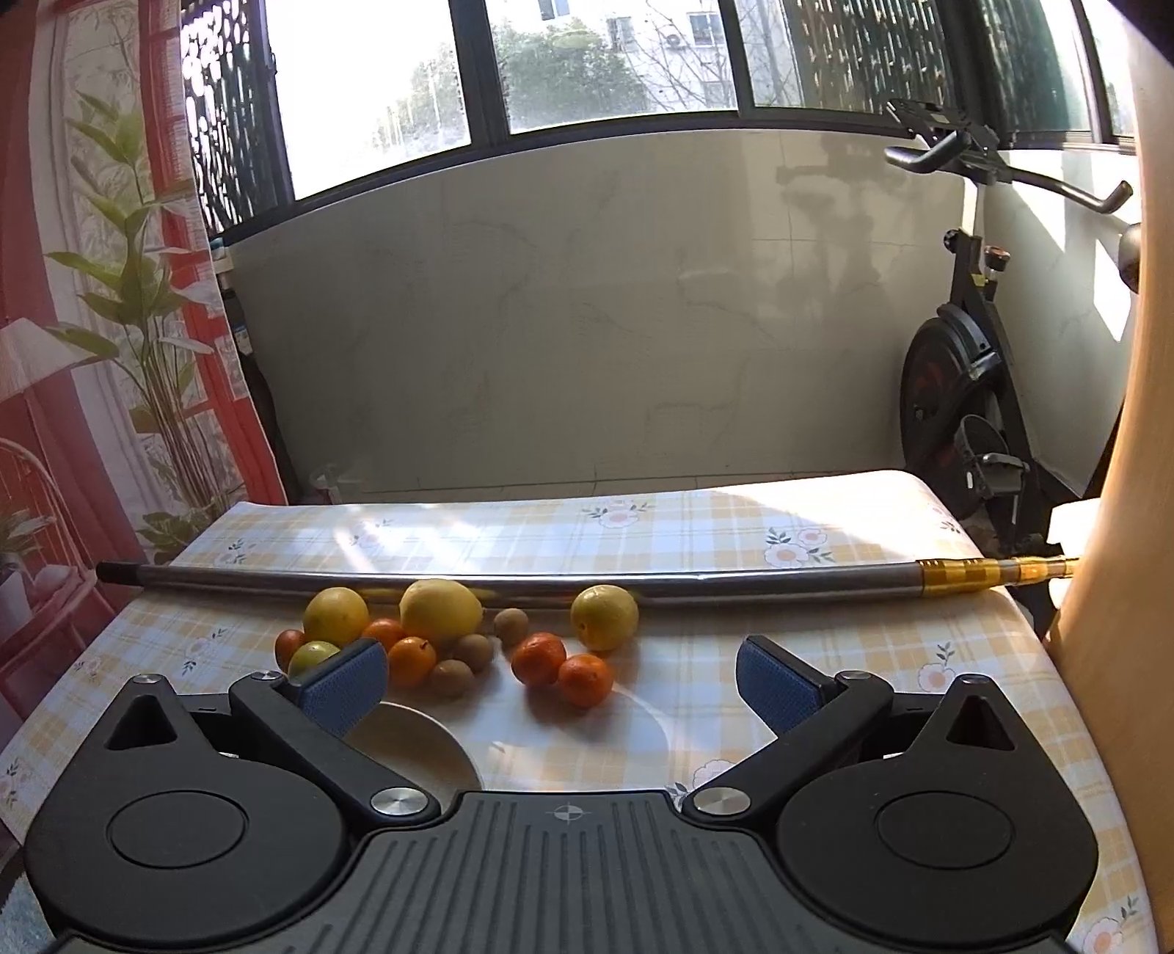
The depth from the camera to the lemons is fifteen inches.
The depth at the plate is twelve inches.
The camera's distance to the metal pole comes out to seventeen inches.
